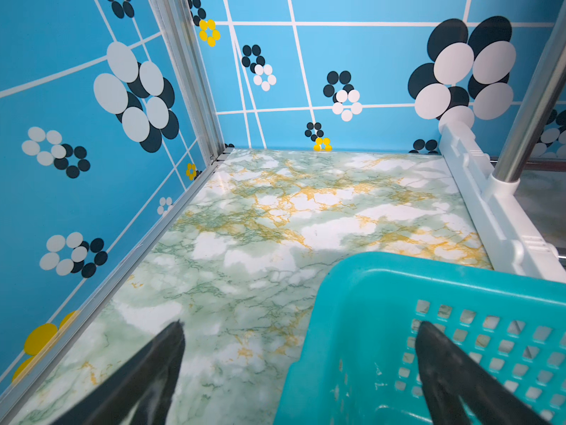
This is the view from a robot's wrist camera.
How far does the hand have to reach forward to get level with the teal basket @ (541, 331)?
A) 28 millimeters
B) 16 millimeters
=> B) 16 millimeters
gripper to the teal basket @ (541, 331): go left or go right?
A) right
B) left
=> A) right
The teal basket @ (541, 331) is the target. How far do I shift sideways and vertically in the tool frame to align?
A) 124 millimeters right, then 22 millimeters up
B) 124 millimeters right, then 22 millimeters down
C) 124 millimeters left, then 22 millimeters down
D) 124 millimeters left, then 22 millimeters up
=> B) 124 millimeters right, then 22 millimeters down
